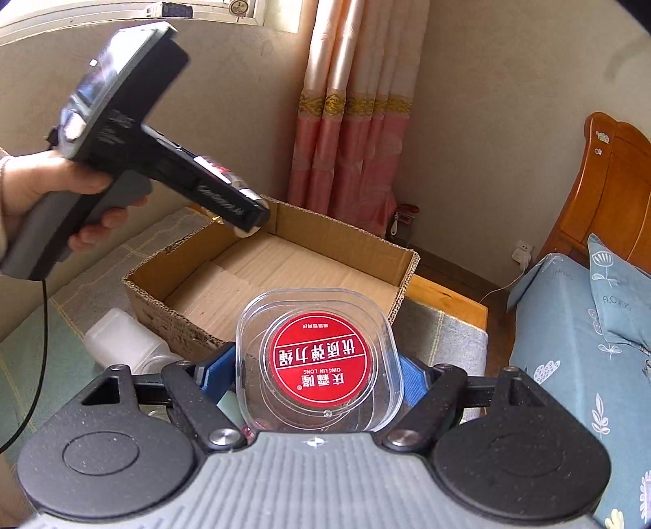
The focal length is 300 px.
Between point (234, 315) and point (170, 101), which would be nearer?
point (234, 315)

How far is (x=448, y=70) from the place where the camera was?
92.3 cm

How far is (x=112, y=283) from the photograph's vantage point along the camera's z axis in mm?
361

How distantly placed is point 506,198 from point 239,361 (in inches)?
53.20

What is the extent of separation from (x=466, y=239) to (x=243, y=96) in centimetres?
115.3

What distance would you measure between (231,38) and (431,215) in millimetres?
1145

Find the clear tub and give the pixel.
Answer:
[320, 362]

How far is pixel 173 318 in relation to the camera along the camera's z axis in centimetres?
24.9

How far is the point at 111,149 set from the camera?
126 mm

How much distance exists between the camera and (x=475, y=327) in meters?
0.394

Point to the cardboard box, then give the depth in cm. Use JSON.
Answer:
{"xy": [285, 261], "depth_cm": 42.7}

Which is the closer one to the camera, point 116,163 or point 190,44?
point 116,163

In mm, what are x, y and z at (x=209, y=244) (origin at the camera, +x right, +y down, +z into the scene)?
(-139, -47, 383)

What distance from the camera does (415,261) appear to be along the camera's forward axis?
0.369m

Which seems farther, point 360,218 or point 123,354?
point 360,218

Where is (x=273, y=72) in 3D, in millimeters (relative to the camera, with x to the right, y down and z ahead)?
(-93, -470, 567)

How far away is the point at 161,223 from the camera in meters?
0.481

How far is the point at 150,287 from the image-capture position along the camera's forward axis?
30.8 cm

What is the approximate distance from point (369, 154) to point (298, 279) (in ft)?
2.088
